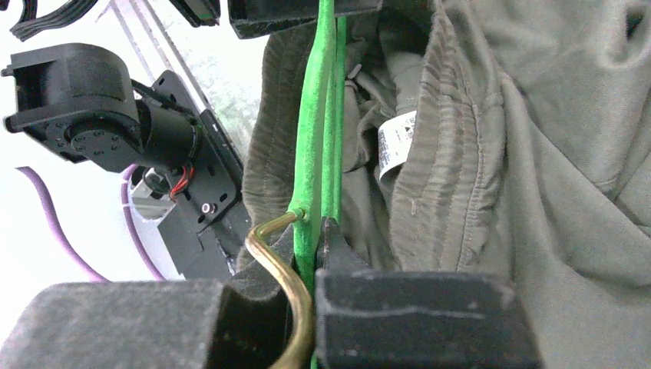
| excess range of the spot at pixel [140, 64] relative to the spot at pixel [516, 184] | 25.1 cm |
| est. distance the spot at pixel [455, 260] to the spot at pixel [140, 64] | 45.7 cm |
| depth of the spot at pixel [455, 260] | 19.8 cm |
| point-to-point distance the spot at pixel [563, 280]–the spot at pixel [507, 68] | 13.6 cm |
